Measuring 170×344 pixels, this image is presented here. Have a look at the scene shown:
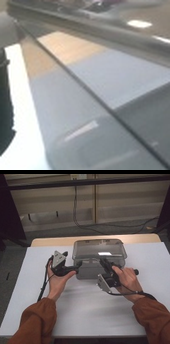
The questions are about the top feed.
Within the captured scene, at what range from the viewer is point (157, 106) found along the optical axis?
0.883 ft

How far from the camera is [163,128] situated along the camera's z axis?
251 mm

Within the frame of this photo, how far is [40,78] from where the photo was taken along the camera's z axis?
0.617 ft

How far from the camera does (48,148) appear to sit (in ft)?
0.73

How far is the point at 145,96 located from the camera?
11.00 inches
